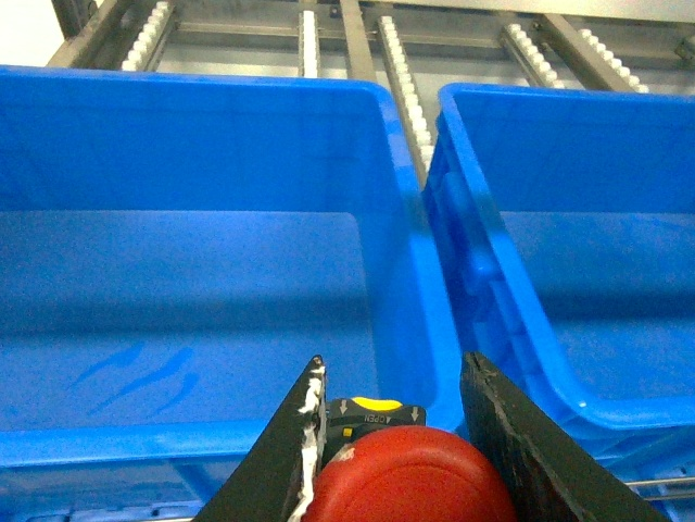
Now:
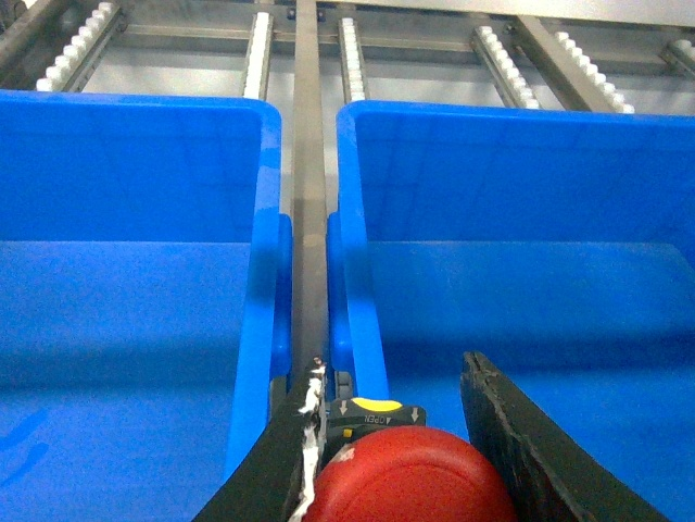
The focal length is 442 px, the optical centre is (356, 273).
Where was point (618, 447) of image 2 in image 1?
[675, 380]
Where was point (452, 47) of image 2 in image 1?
[483, 43]
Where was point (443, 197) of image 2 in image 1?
[513, 170]
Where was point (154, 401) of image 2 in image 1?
[280, 342]
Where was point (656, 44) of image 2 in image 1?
[671, 40]
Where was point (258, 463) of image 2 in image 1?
on the gripper
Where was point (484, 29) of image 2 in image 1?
[514, 27]
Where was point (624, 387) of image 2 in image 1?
[675, 333]
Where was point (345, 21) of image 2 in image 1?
[384, 19]
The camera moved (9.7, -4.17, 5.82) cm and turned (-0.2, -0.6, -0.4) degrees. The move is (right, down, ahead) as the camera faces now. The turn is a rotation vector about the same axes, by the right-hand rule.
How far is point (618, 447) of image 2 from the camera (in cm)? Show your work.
Match in image 1: (675, 380)
Lens distortion: small
Corrected for the turn = (675, 380) rotated by (0.2, 0.6, 0.4) degrees = (681, 381)
Disparity in y = 381 − 447 = -66 px
Pixels from centre = 381 − 273 = 108 px
Depth = (focal length × move down − pixels from centre × move ahead) / disparity = (442 × (-4.17) − 108 × 5.82) / (-66) = (-1843.14 − 628.56) / (-66) = -2471.7 / (-66) = 37.4 cm
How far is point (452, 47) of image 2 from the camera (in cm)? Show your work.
Match in image 1: (483, 43)
Lens distortion: small
Corrected for the turn = (483, 43) rotated by (0.2, 0.6, 0.4) degrees = (490, 41)
Disparity in x = 490 − 452 = 38 px
Pixels from centre = 490 − 356 = 134 px
Depth = (focal length × move right − pixels from centre × move ahead) / disparity = (442 × 9.7 − 134 × 5.82) / 38 = (4287.4 − 779.88) / 38 = 3507.52 / 38 = 92.3 cm
